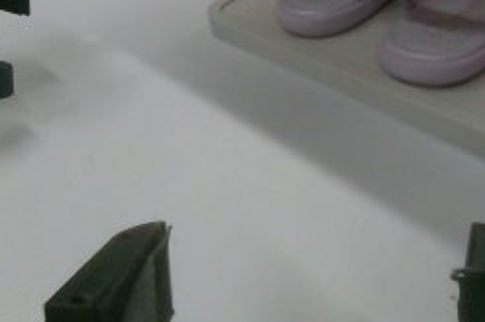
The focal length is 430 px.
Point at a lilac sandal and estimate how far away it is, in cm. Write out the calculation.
Position in the image: (321, 6)
Opposite edges: (277, 9), (376, 9)
Size in the image = 376 - 277 = 99 px
Physical size ≈ 5.7 cm
Distance from the camera = focal length * physical size / size in the image = 430 * 5.7 / 99 = 24.8 cm
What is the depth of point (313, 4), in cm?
24.6
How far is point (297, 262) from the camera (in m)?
0.17
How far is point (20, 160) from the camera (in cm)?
24.1
